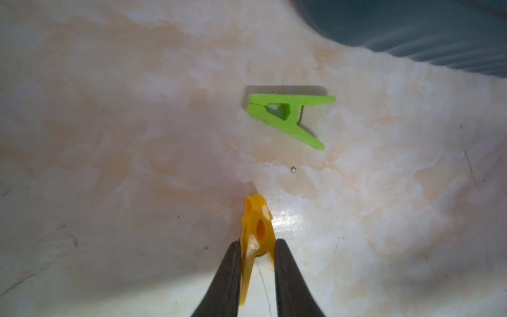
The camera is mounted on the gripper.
If the yellow clothespin at pixel (x=257, y=219) were slid to the green clothespin at pixel (x=285, y=115), which way would it move in the image, down or up?
Up.

What direction should the gripper shift laterally to get closer to the green clothespin at pixel (x=285, y=115)?
Right.

Is advancing the gripper 5 cm too little to take its fingertips up to the green clothespin at pixel (x=285, y=115)?
No.

